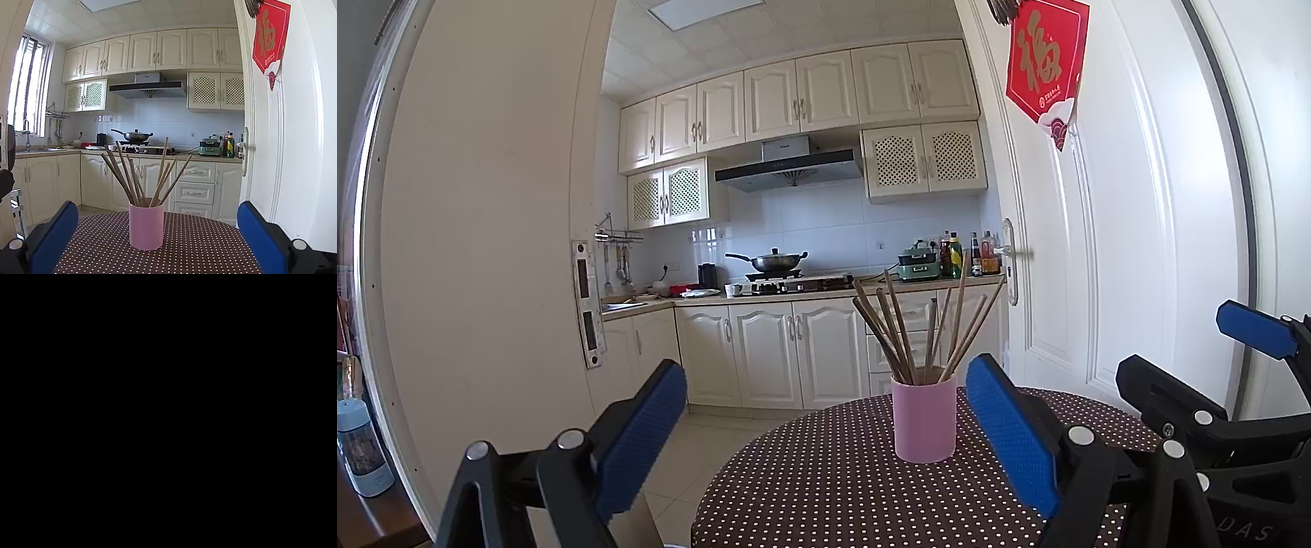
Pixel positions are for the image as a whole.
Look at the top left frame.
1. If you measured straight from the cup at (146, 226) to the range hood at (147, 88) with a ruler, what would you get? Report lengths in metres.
~1.92 metres
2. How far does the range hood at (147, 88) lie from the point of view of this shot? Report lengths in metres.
~2.16 metres
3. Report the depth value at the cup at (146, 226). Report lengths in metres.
~0.38 metres
